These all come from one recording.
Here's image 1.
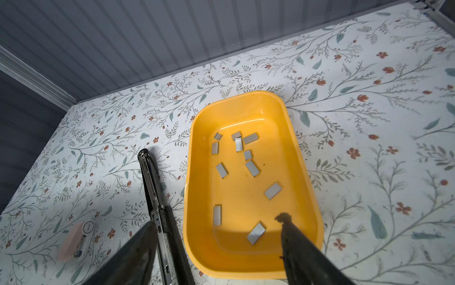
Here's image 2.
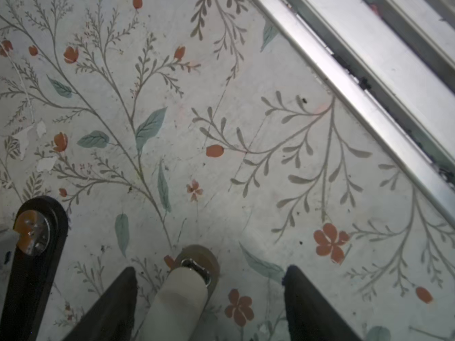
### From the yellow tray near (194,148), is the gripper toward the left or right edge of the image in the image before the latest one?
right

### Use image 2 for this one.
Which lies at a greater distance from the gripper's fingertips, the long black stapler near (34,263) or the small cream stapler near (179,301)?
long black stapler

